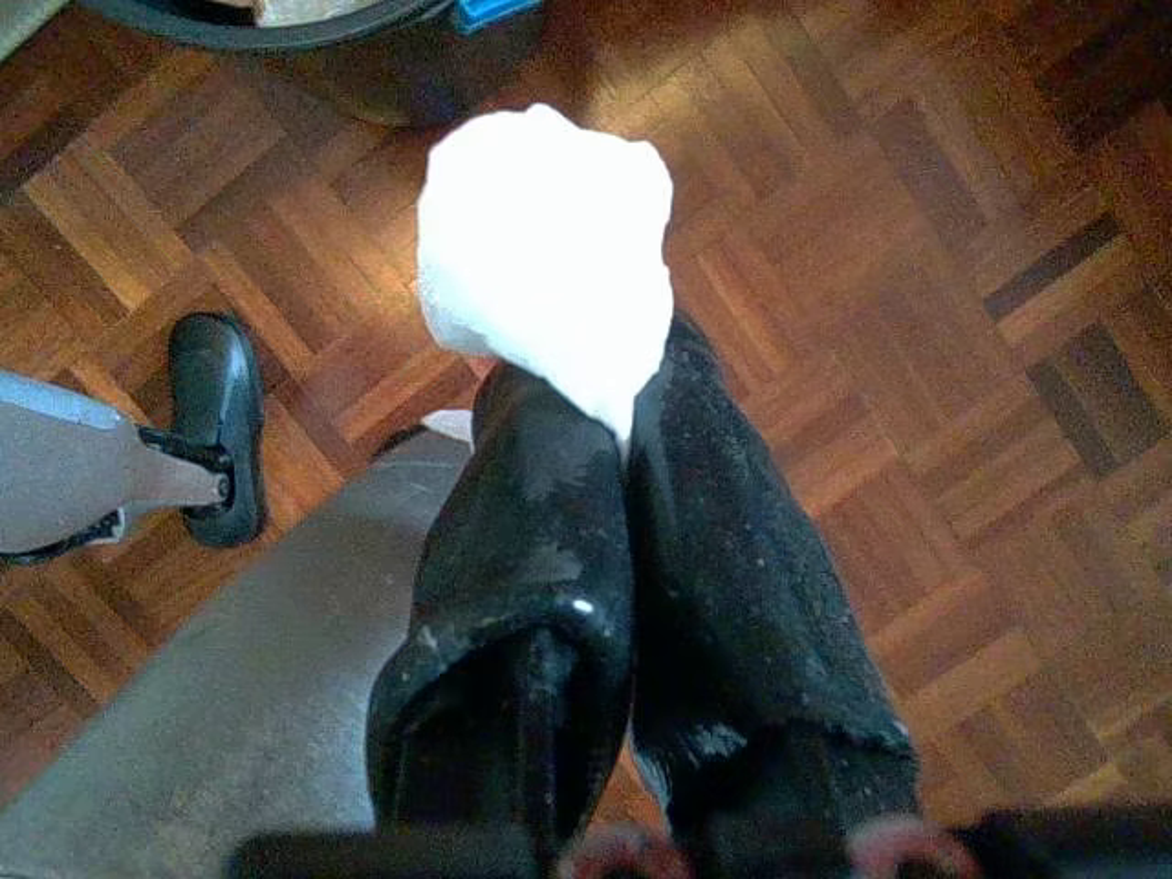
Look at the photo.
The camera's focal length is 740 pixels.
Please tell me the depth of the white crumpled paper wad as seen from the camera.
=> approximately 2.6 inches
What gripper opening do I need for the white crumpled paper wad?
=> approximately 1.0 inches
